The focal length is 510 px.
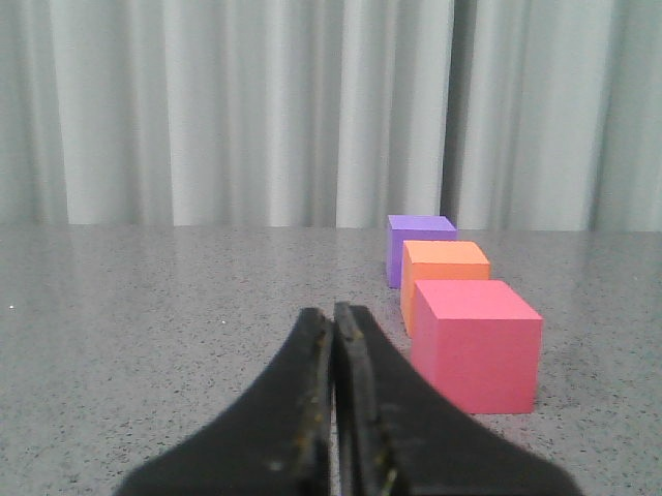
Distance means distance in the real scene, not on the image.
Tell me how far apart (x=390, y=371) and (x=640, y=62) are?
77.8cm

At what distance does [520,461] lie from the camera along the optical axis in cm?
6.0

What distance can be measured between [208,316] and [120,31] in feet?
1.528

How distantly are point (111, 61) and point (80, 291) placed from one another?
36.1 centimetres

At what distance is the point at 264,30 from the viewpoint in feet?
2.198

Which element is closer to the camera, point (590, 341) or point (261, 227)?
point (590, 341)

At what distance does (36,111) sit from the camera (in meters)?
0.711

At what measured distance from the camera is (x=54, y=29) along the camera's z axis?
2.124 feet

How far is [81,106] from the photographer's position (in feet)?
2.225

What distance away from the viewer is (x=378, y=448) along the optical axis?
67 mm

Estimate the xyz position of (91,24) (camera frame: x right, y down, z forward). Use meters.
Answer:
(-0.312, -0.261, 0.665)

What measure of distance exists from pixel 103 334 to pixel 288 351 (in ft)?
1.115

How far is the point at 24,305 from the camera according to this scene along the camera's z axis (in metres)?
0.441

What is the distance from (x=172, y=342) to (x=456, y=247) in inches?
9.19

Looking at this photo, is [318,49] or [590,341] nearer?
[590,341]

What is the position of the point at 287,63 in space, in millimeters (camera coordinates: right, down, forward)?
(-59, -214, 672)

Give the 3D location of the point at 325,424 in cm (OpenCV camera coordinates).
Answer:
(-0.1, 3.3, 8.3)

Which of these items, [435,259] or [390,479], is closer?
[390,479]

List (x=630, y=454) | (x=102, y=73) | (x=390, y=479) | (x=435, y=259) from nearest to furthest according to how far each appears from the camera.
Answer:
(x=390, y=479) → (x=630, y=454) → (x=435, y=259) → (x=102, y=73)

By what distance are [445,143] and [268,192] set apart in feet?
0.856

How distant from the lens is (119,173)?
723 mm

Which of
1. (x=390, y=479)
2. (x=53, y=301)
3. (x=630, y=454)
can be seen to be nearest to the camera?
(x=390, y=479)

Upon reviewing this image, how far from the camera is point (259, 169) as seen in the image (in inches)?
28.61
